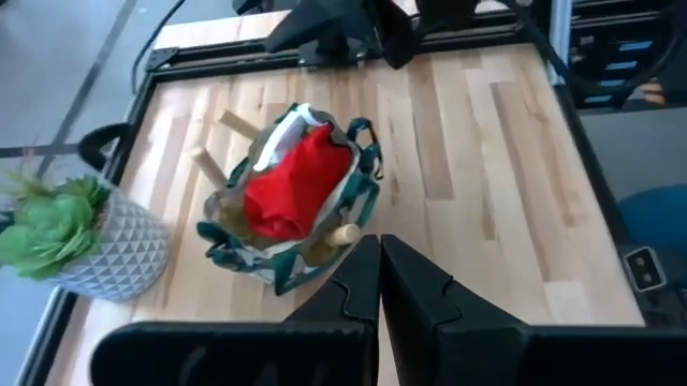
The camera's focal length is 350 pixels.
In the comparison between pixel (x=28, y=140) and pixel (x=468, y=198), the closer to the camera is pixel (x=468, y=198).
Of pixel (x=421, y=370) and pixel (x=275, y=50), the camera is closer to pixel (x=421, y=370).
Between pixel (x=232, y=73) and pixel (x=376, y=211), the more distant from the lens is pixel (x=232, y=73).
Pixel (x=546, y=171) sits 19.5 inches from the camera.
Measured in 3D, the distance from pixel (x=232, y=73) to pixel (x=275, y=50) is 19.1 inches.
